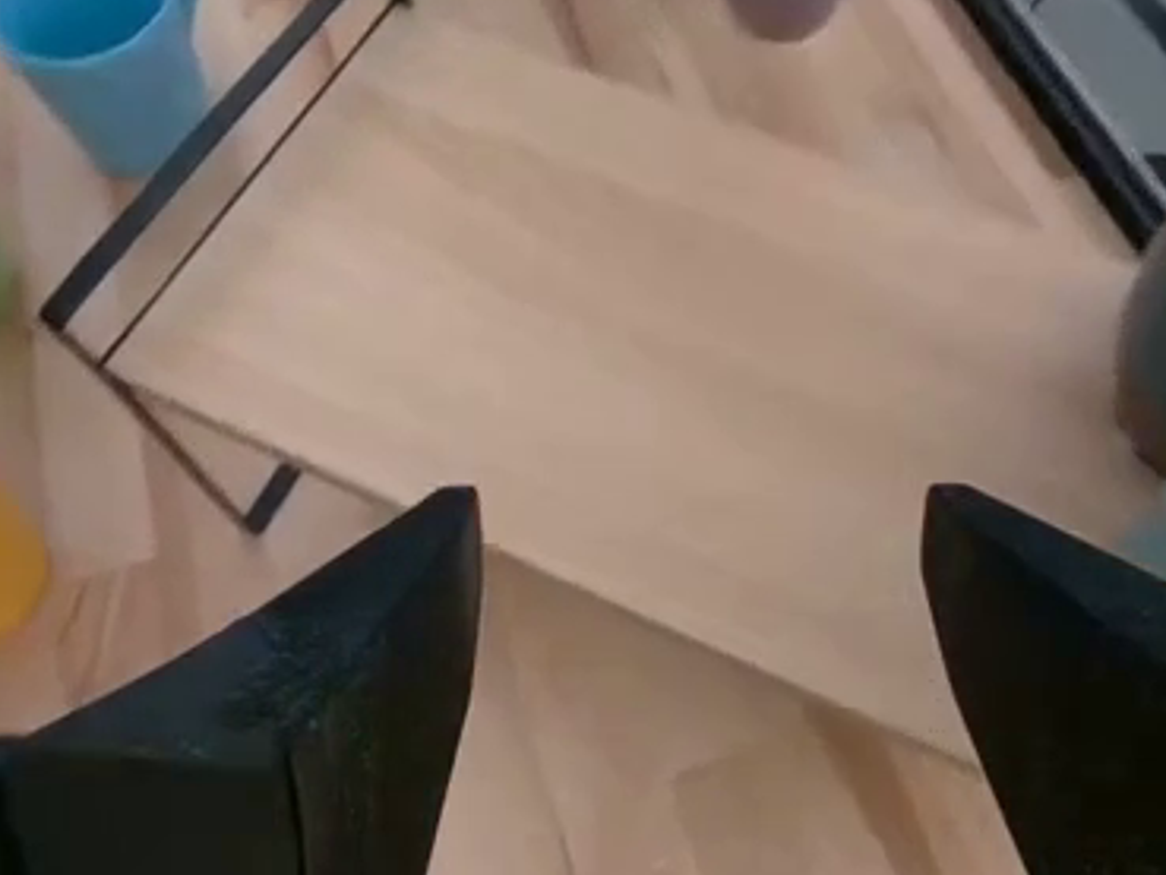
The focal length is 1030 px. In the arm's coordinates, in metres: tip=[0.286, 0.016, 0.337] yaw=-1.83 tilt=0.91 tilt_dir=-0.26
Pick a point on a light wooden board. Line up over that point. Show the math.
Light wooden board: at (545, 295)
Going straight down, the gripper lands at: (638, 850)
Gap right in the image: about -0.037 m
Gap up in the image: about 0.168 m
Image right, in the arm's axes = (cos(yaw), sin(yaw)) = (cos(-1.83), sin(-1.83)) = (-0.256, -0.967)
Image up, in the arm's axes = (-sin(yaw), cos(yaw)) = (0.967, -0.256)
Move = gap right * image right + gap up * image up = -0.037 * (-0.256, -0.967) + 0.168 * (0.967, -0.256) = (0.172, -0.007) m
Target = tip + move = (0.286, 0.016) + (0.172, -0.007) = (0.458, 0.009) m
Distance to move = sqrt(0.172^2 + (-0.007)^2) = 0.172 m
Lined up already (within 0.02 m)? 0.172 >= 0.02, so no
